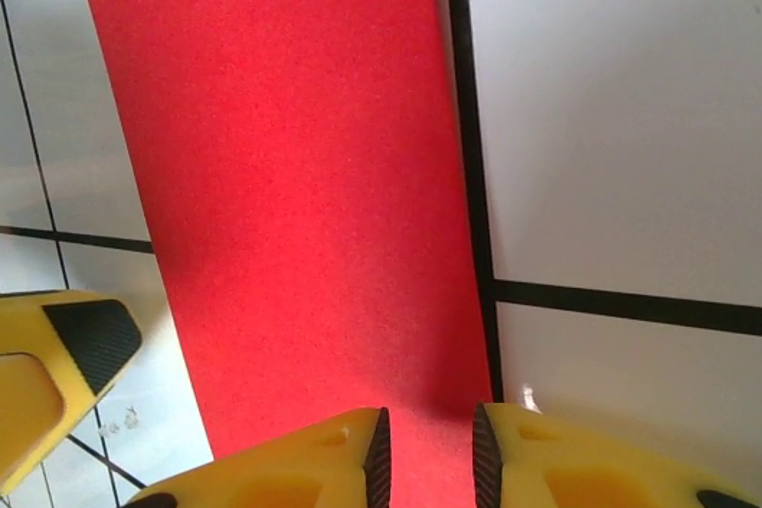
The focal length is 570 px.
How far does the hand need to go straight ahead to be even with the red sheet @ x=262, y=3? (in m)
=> 0.049 metres
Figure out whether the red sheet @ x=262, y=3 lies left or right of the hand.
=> left
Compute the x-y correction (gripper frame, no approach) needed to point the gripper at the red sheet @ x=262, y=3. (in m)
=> left by 0.033 metres / up by 0.062 metres
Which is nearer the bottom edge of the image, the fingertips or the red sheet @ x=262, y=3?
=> the fingertips
